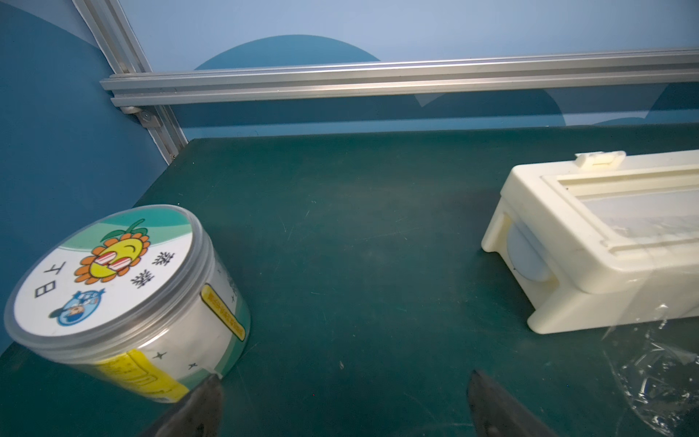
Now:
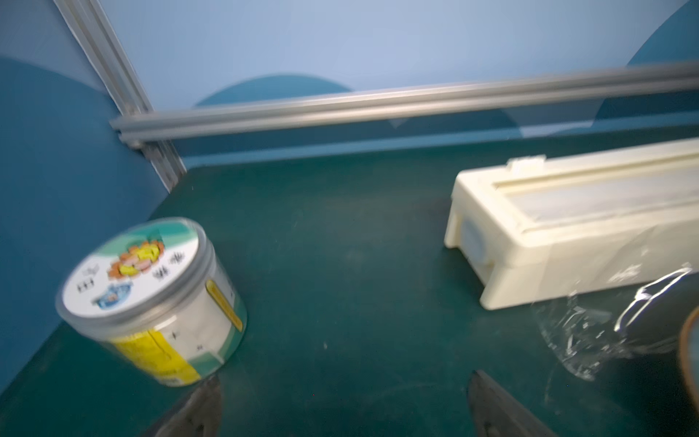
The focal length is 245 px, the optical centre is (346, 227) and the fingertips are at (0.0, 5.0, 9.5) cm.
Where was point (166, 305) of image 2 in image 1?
[148, 319]
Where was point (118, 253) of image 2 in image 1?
[92, 247]
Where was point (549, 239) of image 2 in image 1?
[650, 263]
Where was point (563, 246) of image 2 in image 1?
[668, 272]
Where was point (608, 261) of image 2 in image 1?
out of view
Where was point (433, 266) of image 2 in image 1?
[467, 272]
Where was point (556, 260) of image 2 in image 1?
[652, 287]
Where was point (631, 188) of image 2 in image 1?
out of view
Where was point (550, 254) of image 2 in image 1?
[647, 281]
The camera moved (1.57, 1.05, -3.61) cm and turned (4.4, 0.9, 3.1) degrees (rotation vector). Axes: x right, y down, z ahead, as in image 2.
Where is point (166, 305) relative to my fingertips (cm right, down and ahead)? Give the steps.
Same point in image 1: (148, 319)
Lens distortion: small
With the camera's turn undone = (148, 319) rotated by (-4.4, -0.9, -3.1) degrees = (141, 354)
Parallax in y = 354 - 305 = 49 px
Pixels from centre = 354 - 227 = 127 px
Depth = (focal length × move down - pixels from centre × move ahead) / parallax = (245 × 1.05 - 127 × (-3.61)) / 49 = (257.25 - (-458.47)) / 49 = 715.72 / 49 = 14.6 cm
Right of the camera ≈ -10.8 cm
Down from the camera ≈ 4.3 cm
From the fingertips = (right, down, depth) - fingertips = (-10.8, 4.3, 14.6) - (0.0, 5.0, 9.5) = (-10.8, -0.7, 5.1) cm
Between the fingers? no
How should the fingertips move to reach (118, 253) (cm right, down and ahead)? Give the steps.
Same point in image 1: (92, 247)
Lens distortion: small
With the camera's turn undone = (92, 247) rotated by (-4.4, -0.9, -3.1) degrees = (83, 281)
Parallax in x = 83 - 118 = -35 px
Pixels from centre = 83 - 346 = -263 px
Depth = (focal length × move right - pixels from centre × move ahead) / parallax = (245 × 1.57 - (-263) × (-3.61)) / (-35) = (384.65 - 949.43) / (-35) = -564.78 / (-35) = 16.1 cm
Right of the camera = (x - centre x) × depth / focal length = (118 - 346) × 16.1 / 245 = -15.0 cm
Down from the camera = (y - centre y) × depth / focal length = (253 - 227) × 16.1 / 245 = 1.7 cm
From the fingertips = (right, down, depth) - fingertips = (-15.0, 1.7, 16.1) - (0.0, 5.0, 9.5) = (-15.0, -3.3, 6.6) cm
Between the fingers? no
